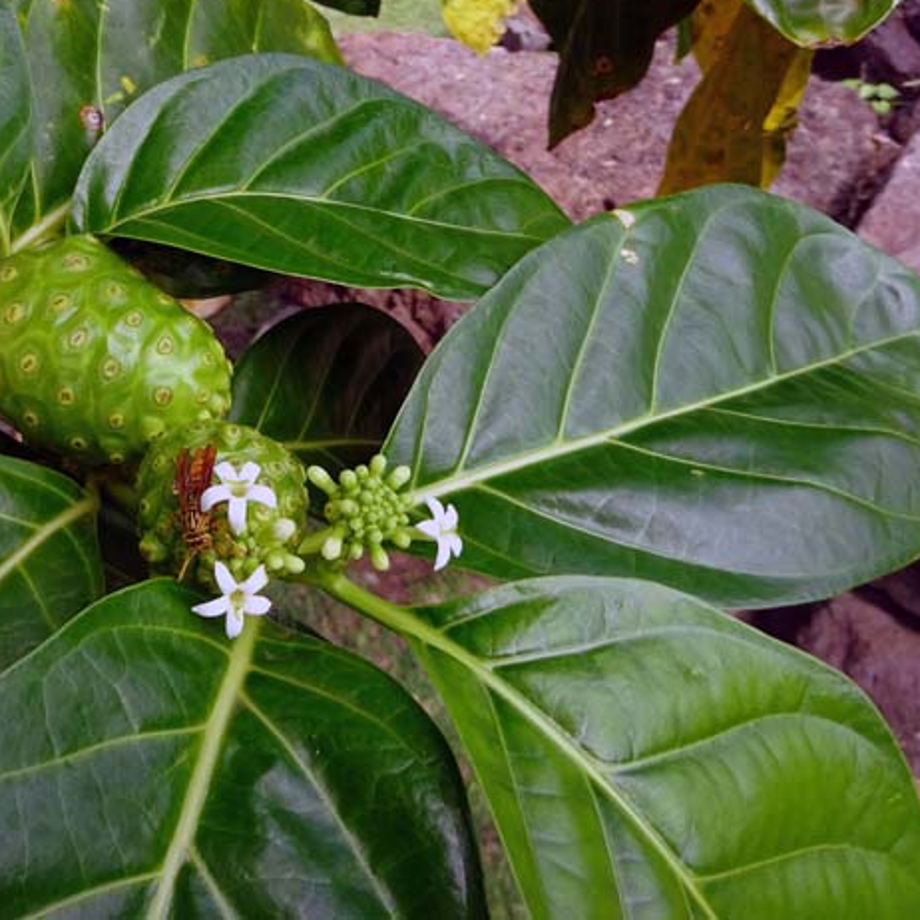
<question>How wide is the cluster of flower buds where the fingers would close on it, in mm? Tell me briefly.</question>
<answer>Around 21 millimeters across.</answer>
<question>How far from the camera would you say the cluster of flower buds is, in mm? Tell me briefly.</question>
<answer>Roughly 359 millimeters.</answer>
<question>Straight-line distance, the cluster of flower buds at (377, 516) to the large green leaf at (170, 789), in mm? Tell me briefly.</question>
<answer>About 74 millimeters.</answer>
